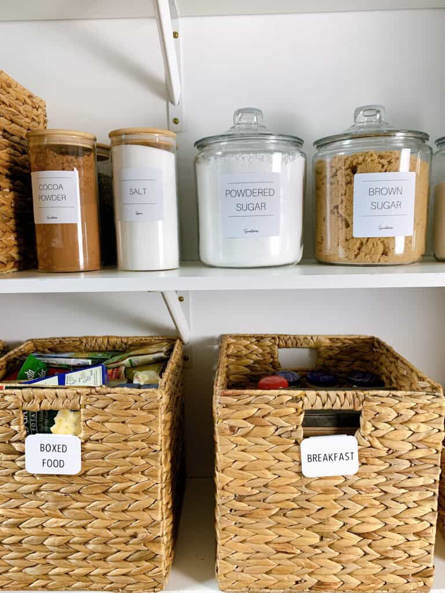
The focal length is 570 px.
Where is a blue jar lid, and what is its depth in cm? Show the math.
Position in the image: (365, 379)
Endpoints: (347, 377), (384, 381)
Span in the image = sqrt((384 - 347)^2 + (381 - 377)^2) = 37 px
True span: about 5.6 cm
Distance from the camera = focal length * true span / span in the image = 570 * 5.6 / 37 = 86.3 cm
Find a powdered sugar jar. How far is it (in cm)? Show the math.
Position in the image: (250, 195)
Endpoints: (249, 107), (250, 266)
Span in the image = sqrt((250 - 249)^2 + (266 - 107)^2) = 159 px
True span: about 20.8 cm
Distance from the camera = focal length * true span / span in the image = 570 * 20.8 / 159 = 74.6 cm
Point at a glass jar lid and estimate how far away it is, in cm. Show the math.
Position in the image: (371, 127)
Endpoints: (314, 143), (427, 134)
Span in the image = sqrt((427 - 314)^2 + (143 - 134)^2) = 113 px
True span: about 16.1 cm
Distance from the camera = focal length * true span / span in the image = 570 * 16.1 / 113 = 81.2 cm
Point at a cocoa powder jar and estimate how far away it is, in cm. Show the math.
Position in the image: (65, 199)
Endpoints: (59, 130), (71, 270)
Span in the image = sqrt((71 - 59)^2 + (270 - 130)^2) = 141 px
True span: about 18.4 cm
Distance from the camera = focal length * true span / span in the image = 570 * 18.4 / 141 = 74.4 cm
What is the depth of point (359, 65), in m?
0.908
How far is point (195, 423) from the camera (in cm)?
100.9
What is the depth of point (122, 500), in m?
0.738
